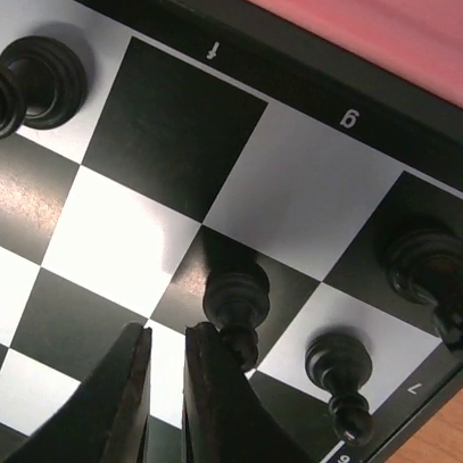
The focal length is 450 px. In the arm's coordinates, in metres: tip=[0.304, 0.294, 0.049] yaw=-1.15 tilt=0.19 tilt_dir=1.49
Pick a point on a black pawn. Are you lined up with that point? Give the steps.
Black pawn: pixel (238, 304)
Where the gripper would land: (184, 296)
Offset right in the picture ~ 0.014 m
Offset up in the picture ~ 0.006 m
Picture right, in the arm's axes = (cos(yaw), sin(yaw)) = (cos(-1.15), sin(-1.15)) = (0.408, -0.913)
Picture up, in the arm's axes = (-sin(yaw), cos(yaw)) = (0.913, 0.408)
Move = offset right * picture right + offset up * picture up = 0.014 * (0.408, -0.913) + 0.006 * (0.913, 0.408) = (0.011, -0.010) m
New position = tip + move = (0.304, 0.294) + (0.011, -0.010) = (0.315, 0.284) m
Distance to move = sqrt(0.011**2 + (-0.010)**2) = 0.015 m
Lined up (within 0.02 m)? 0.015 < 0.02, so yes
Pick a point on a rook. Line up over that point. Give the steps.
Rook: pixel (439, 272)
Where the gripper would land: (184, 296)
Offset right in the picture ~ 0.052 m
Offset up in the picture ~ 0.019 m
Picture right, in the arm's axes = (cos(yaw), sin(yaw)) = (cos(-1.15), sin(-1.15)) = (0.408, -0.913)
Picture up, in the arm's axes = (-sin(yaw), cos(yaw)) = (0.913, 0.408)
Move = offset right * picture right + offset up * picture up = 0.052 * (0.408, -0.913) + 0.019 * (0.913, 0.408) = (0.039, -0.040) m
New position = tip + move = (0.304, 0.294) + (0.039, -0.040) = (0.343, 0.254) m
Distance to move = sqrt(0.039**2 + (-0.040)**2) = 0.056 m
Already lined up (within 0.02 m)? 0.056 >= 0.02, so no
